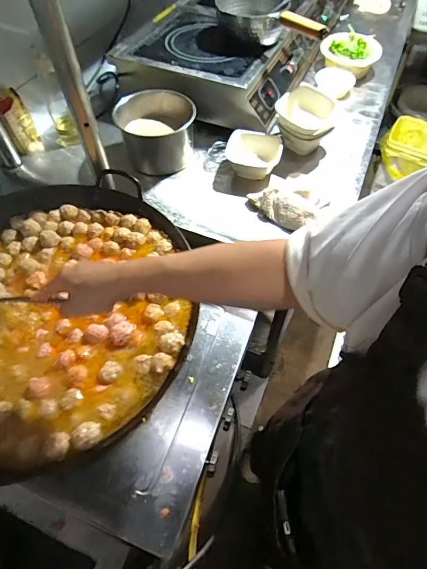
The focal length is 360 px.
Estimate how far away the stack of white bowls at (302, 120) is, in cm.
84.7
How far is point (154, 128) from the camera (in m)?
0.756
